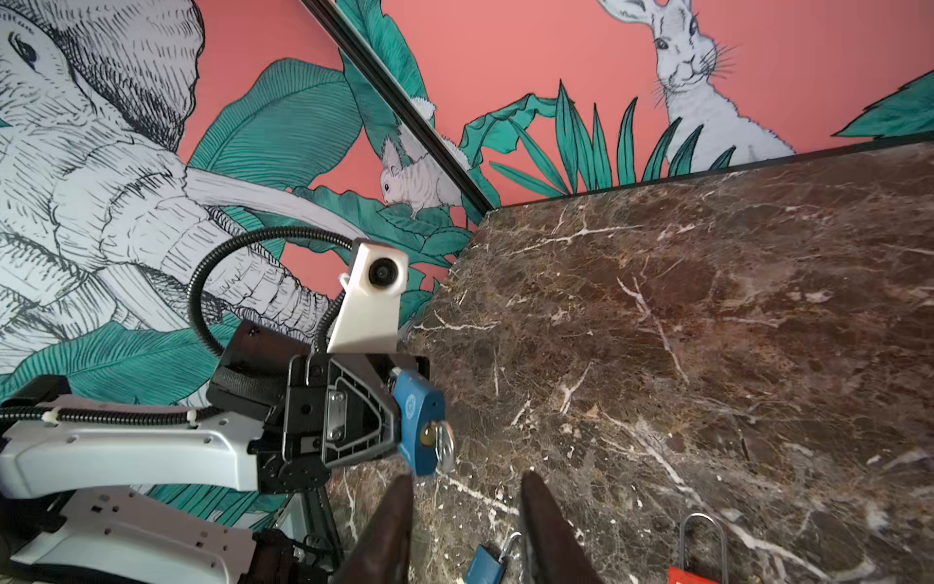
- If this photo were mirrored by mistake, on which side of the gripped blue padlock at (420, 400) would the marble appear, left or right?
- Left.
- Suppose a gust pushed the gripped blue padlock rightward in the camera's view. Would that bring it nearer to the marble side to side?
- Yes.
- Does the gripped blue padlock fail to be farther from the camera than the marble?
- Yes.
